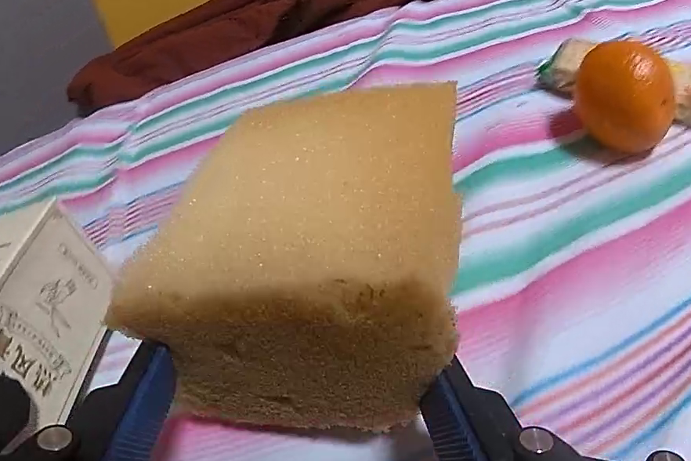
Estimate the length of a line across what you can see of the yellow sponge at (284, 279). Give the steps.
Actual span ≈ 9.3 cm
Edge pixels: (276, 102), (291, 430)
Span in the image = √((291 - 276)² + (430 - 102)²) = 328 px
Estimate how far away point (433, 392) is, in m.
0.099
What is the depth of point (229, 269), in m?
0.096
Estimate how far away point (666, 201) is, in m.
0.155
